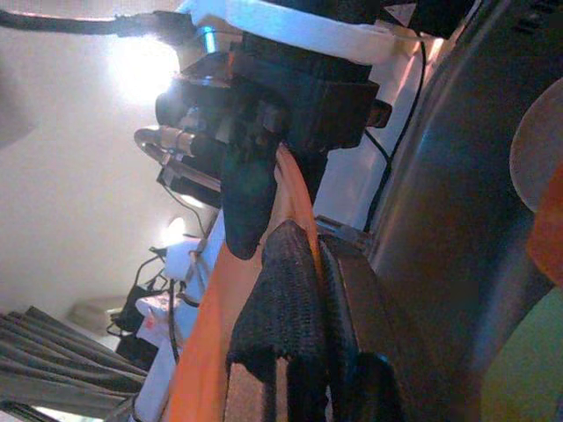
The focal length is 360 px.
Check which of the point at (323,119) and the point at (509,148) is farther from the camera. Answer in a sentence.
It's the point at (509,148).
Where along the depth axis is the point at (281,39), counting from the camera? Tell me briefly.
11.3 cm, roughly.
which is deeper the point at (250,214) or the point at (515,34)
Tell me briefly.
the point at (515,34)
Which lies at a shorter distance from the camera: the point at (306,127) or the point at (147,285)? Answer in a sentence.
The point at (306,127) sits closer.
